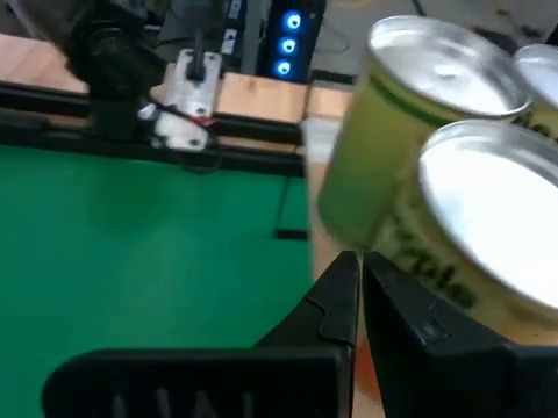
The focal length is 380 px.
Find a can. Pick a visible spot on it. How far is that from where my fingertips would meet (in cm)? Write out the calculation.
Where the fingertips would meet: pixel (366, 270), depth ≈ 10.9 cm
Can: pixel (438, 79), depth ≈ 13.0 cm
Ahead = object depth − fingertip depth = 13.0 − 10.9 = 2.1 cm
Right of the fingertips ≈ 2.7 cm
Down from the fingertips ≈ -6.2 cm
Straight-line distance = √(ahead² + right² + down²) = √(2.1² + 2.7² + (-6.2)²) = 7.1 cm
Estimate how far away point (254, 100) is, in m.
0.487
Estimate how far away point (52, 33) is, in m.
0.280
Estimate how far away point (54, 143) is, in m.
0.362
